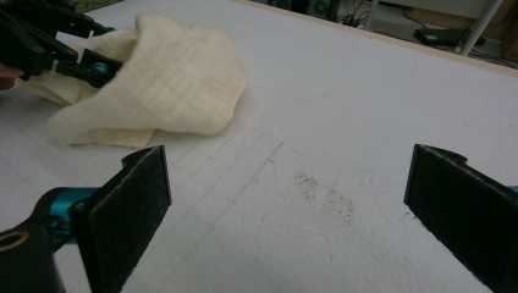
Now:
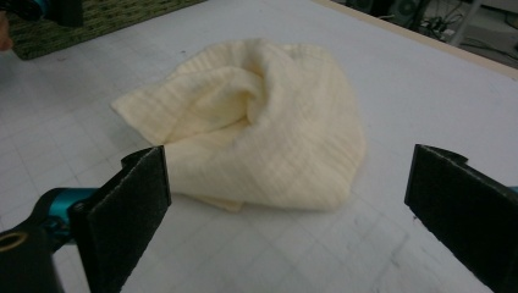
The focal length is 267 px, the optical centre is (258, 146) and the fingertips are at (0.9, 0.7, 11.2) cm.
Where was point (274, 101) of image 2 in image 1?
[144, 39]
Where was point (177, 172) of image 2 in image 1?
[76, 107]
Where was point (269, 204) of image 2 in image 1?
[164, 128]
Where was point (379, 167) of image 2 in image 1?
[263, 104]
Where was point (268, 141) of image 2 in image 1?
[144, 69]
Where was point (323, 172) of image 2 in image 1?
[207, 100]
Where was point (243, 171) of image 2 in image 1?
[128, 95]
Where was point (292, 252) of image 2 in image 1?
[191, 167]
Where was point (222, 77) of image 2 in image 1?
[116, 37]
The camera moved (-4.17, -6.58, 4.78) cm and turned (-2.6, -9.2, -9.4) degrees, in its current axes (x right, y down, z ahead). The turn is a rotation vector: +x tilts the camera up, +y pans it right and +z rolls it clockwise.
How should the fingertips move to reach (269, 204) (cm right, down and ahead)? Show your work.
Match in image 1: (164, 128)
Lens distortion: small
Without the rotation = (164, 128) rotated by (2.6, 9.2, 9.4) degrees = (214, 106)
Disparity in y = 106 - 204 = -98 px
Pixels from centre = 106 - 146 = -40 px
Depth = (focal length * move down - pixels from centre * move ahead) / disparity = (267 * (-6.58) - (-40) * 4.78) / (-98) = (-1756.86 - (-191.2)) / (-98) = -1565.66 / (-98) = 16.0 cm
Right of the camera = (x - centre x) * depth / focal length = (269 - 258) * 16.0 / 267 = 0.7 cm
Down from the camera = (y - centre y) * depth / focal length = (204 - 146) * 16.0 / 267 = 3.5 cm
Offset = (right, down, depth) - fingertips = (0.7, 3.5, 16.0) - (0.9, 0.7, 11.2) = (-0.2, 2.8, 4.8) cm
Between the fingers? no
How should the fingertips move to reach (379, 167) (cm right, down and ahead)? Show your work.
Match in image 1: (263, 104)
Lens distortion: small
Without the rotation = (263, 104) rotated by (2.6, 9.2, 9.4) degrees = (314, 96)
Disparity in y = 96 - 167 = -71 px
Pixels from centre = 96 - 146 = -50 px
Depth = (focal length * move down - pixels from centre * move ahead) / disparity = (267 * (-6.58) - (-50) * 4.78) / (-71) = (-1756.86 - (-239)) / (-71) = -1517.86 / (-71) = 21.4 cm
Right of the camera = (x - centre x) * depth / focal length = (379 - 258) * 21.4 / 267 = 9.7 cm
Down from the camera = (y - centre y) * depth / focal length = (167 - 146) * 21.4 / 267 = 1.7 cm
Offset = (right, down, depth) - fingertips = (9.7, 1.7, 21.4) - (0.9, 0.7, 11.2) = (8.8, 1.0, 10.2) cm
Between the fingers? no
